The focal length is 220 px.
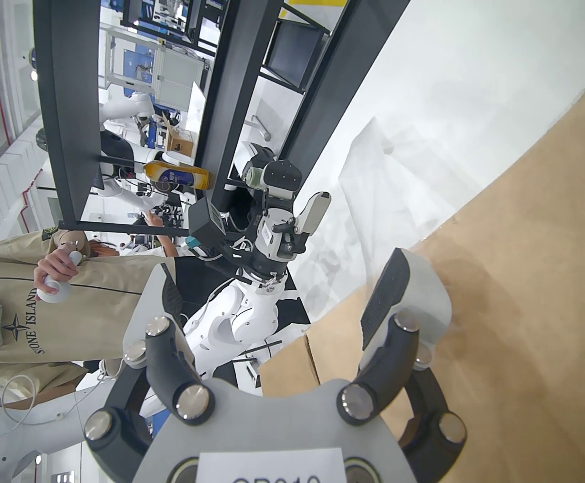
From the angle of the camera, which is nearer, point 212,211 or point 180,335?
point 180,335

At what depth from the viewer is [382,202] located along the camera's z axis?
0.330 m

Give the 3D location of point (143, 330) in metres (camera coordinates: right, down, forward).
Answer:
(-0.055, 0.034, 0.080)

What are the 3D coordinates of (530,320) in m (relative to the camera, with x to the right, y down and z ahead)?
(0.095, 0.032, 0.081)

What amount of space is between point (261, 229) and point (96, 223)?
1.647 feet

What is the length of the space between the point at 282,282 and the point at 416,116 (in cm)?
30.0

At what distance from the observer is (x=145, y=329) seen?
0.264 feet

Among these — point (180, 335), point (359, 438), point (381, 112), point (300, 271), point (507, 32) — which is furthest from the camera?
point (300, 271)

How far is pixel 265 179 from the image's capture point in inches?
12.25

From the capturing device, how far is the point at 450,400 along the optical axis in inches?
4.12

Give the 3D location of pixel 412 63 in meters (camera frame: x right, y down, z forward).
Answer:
(0.171, -0.247, 0.294)

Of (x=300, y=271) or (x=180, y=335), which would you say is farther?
(x=300, y=271)

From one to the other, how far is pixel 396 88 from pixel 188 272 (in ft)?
2.501

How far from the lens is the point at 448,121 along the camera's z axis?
10.10 inches

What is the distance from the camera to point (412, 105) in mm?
297

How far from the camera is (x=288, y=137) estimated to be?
0.920 m

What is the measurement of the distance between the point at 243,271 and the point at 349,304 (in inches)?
7.53

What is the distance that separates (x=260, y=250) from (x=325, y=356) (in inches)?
6.31

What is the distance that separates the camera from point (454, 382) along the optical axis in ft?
0.341

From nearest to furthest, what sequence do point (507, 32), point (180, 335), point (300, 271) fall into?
1. point (180, 335)
2. point (507, 32)
3. point (300, 271)

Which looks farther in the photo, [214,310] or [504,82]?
[214,310]

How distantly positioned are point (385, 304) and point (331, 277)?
33.5 cm

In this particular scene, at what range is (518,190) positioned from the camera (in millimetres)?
88
